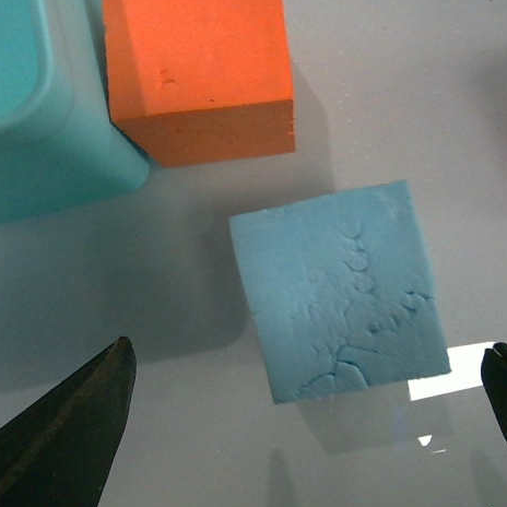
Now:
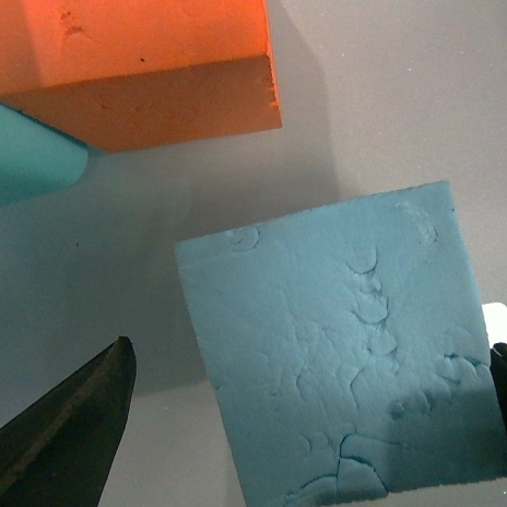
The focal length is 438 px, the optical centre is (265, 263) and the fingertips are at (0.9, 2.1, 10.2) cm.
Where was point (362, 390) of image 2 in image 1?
[351, 315]
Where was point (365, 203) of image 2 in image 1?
[353, 193]
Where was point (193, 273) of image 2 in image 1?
[241, 236]
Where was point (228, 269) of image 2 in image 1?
[264, 234]
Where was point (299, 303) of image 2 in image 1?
[311, 257]
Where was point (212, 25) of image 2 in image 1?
[257, 80]
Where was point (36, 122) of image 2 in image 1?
[128, 141]
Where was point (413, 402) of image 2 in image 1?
[385, 323]
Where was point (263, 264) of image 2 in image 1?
[287, 231]
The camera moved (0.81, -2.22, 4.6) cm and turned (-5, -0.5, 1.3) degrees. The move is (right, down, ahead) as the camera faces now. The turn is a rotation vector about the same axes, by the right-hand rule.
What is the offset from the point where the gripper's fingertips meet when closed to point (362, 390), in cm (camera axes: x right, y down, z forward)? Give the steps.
Match in image 1: (351, 315)
Lens distortion: small
Corrected for the turn = (351, 315) rotated by (5, 0.5, -1.3) degrees = (355, 275)
Parallax in y = 275 − 390 = -115 px
Pixels from centre = 275 − 263 = 12 px
Depth = (focal length × move down − pixels from centre × move ahead) / parallax = (438 × (-2.22) − 12 × 4.6) / (-115) = (-972.36 − 55.2) / (-115) = -1027.56 / (-115) = 8.9 cm
Right of the camera = (x − centre x) × depth / focal length = (362 − 265) × 8.9 / 438 = 2.0 cm
Down from the camera = (y − centre y) × depth / focal length = (390 − 263) × 8.9 / 438 = 2.6 cm
Offset = (right, down, depth) − fingertips = (2.0, 2.6, 8.9) − (0.9, 2.1, 10.2) = (1.1, 0.5, -1.3) cm
Between the fingers? yes
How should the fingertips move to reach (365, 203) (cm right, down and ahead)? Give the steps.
Match in image 1: (353, 193)
Lens distortion: small
Corrected for the turn = (353, 193) rotated by (5, 0.5, -1.3) degrees = (357, 151)
Parallax in y = 151 − 203 = -52 px
Pixels from centre = 151 − 263 = -112 px
Depth = (focal length × move down − pixels from centre × move ahead) / parallax = (438 × (-2.22) − (-112) × 4.6) / (-52) = (-972.36 − (-515.2)) / (-52) = -457.16 / (-52) = 8.8 cm
Right of the camera = (x − centre x) × depth / focal length = (365 − 265) × 8.8 / 438 = 2.0 cm
Down from the camera = (y − centre y) × depth / focal length = (203 − 263) × 8.8 / 438 = -1.2 cm
Offset = (right, down, depth) − fingertips = (2.0, -1.2, 8.8) − (0.9, 2.1, 10.2) = (1.1, -3.3, -1.4) cm
Between the fingers? no
